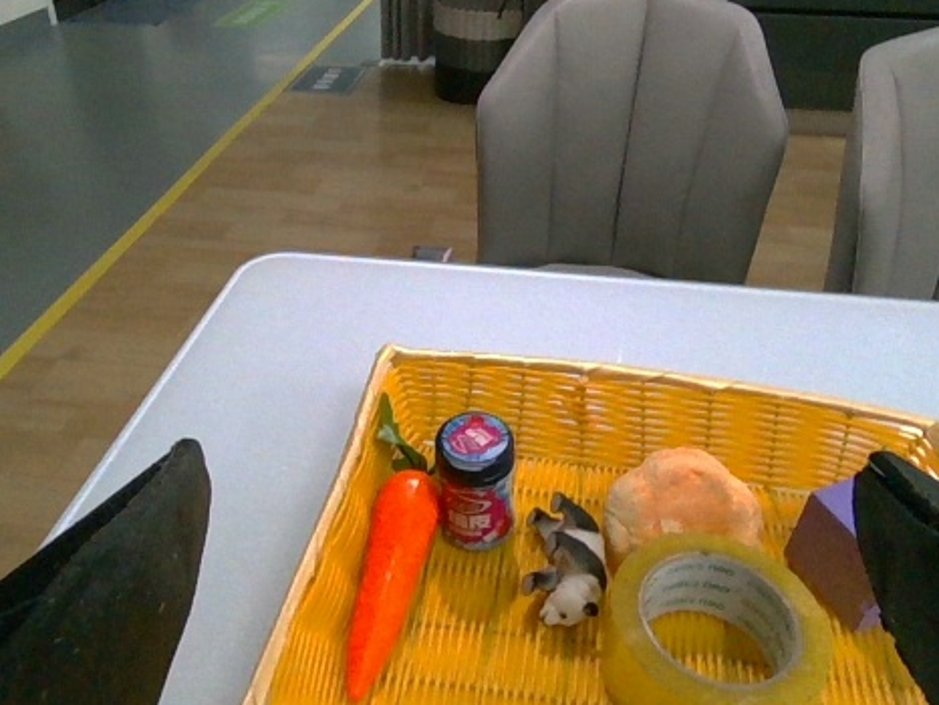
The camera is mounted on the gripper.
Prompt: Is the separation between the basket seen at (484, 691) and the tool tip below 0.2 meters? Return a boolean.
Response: False

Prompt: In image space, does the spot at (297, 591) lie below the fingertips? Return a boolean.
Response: True

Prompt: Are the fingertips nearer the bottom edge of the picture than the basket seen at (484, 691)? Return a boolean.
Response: False

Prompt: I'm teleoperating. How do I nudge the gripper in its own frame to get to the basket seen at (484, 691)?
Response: Right by 0.010 meters, then down by 0.315 meters, then forward by 0.184 meters

